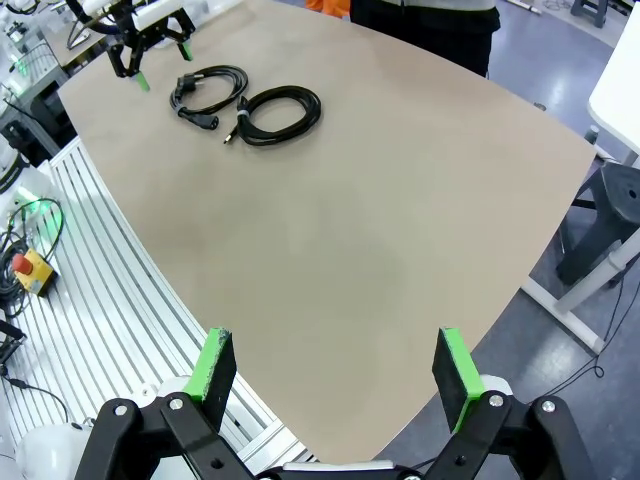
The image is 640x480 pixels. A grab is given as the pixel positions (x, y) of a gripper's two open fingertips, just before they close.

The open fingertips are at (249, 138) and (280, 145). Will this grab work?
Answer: No

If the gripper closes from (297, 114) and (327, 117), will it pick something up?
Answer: Yes

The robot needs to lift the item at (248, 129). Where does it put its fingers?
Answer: [[260, 156], [268, 126]]

